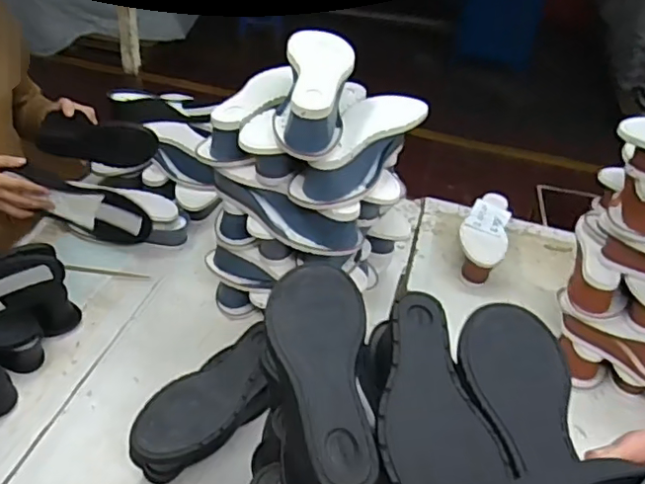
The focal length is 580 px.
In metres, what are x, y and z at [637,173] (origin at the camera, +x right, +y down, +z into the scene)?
(0.448, -0.098, 0.857)

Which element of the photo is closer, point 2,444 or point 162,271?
point 2,444

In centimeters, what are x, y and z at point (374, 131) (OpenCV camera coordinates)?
(7.3, -15.5, 82.5)

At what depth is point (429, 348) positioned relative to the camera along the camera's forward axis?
1.744 ft

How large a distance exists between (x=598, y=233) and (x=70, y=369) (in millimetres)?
840

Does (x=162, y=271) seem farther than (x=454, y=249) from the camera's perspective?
No

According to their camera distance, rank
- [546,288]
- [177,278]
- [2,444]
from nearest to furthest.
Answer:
[2,444], [177,278], [546,288]

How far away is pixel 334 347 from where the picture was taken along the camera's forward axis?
0.51 meters

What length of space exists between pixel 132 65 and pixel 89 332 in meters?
0.60

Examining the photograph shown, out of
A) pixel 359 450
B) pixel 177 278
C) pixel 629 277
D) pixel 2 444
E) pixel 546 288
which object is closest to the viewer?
pixel 359 450

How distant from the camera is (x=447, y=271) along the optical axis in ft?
3.81

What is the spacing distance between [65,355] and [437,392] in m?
0.63

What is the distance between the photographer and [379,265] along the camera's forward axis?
3.409 feet

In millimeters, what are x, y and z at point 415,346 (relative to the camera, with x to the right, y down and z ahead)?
(83, 94, 530)

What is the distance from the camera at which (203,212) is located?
115.4 centimetres

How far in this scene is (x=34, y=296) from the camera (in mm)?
857

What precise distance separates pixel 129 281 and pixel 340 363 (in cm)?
62.5

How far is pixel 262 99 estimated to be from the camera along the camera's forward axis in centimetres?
84.9

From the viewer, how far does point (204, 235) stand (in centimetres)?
112.9

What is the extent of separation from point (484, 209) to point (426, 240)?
13.2 cm

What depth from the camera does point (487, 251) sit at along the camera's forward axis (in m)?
1.12

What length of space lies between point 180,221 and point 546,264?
2.444 feet

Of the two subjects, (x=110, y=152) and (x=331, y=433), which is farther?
(x=110, y=152)
